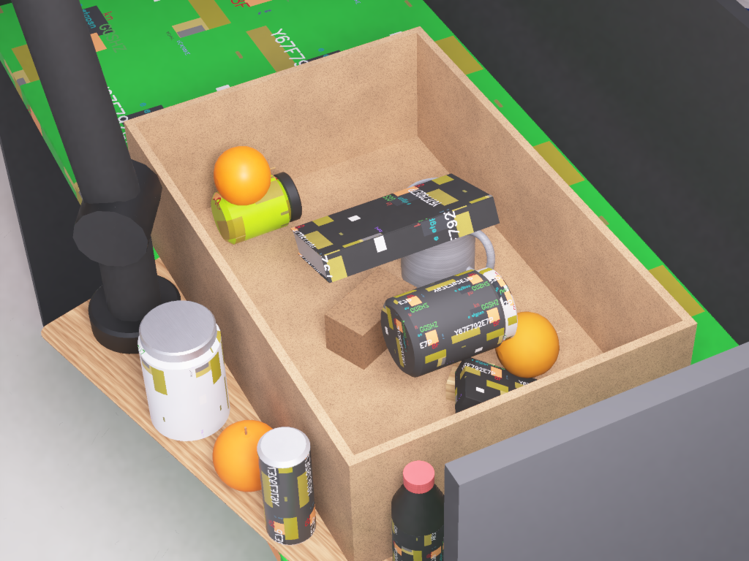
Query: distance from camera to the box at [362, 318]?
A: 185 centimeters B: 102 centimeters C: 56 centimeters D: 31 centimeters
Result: A
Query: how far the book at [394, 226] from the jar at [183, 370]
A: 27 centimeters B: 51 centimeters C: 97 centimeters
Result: A
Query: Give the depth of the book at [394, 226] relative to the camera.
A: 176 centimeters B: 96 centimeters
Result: A
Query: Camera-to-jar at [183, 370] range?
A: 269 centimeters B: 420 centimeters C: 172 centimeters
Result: C
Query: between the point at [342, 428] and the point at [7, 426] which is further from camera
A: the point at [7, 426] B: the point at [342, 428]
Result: A
